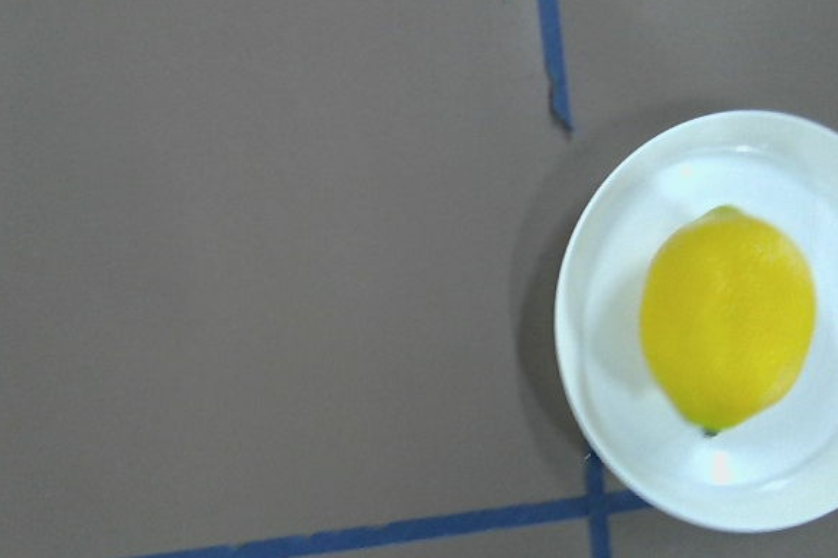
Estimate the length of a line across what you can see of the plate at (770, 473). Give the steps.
Real size ≈ 18.2 cm
Edge pixels: (698, 119), (698, 524)
Size in the image = 524 - 119 = 405 px
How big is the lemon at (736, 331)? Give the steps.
Real size ≈ 7.8 cm
Edge pixels: (679, 229), (776, 401)
Size in the image = sqrt((776 - 679)^2 + (401 - 229)^2) = 197 px
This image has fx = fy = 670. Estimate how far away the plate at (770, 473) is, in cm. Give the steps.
Distance = focal length * real size / size in the image = 670 * 18.2 / 405 = 30.1 cm
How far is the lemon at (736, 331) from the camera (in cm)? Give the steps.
Distance = focal length * real size / size in the image = 670 * 7.8 / 197 = 26.5 cm
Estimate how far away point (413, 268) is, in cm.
31.1
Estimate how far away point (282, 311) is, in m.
0.31
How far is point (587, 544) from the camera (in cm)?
31.3
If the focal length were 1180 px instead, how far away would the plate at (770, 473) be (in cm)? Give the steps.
Distance = focal length * real size / size in the image = 1180 * 18.2 / 405 = 53.0 cm
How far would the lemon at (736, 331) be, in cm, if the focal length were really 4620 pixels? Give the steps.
Distance = focal length * real size / size in the image = 4620 * 7.8 / 197 = 182.9 cm
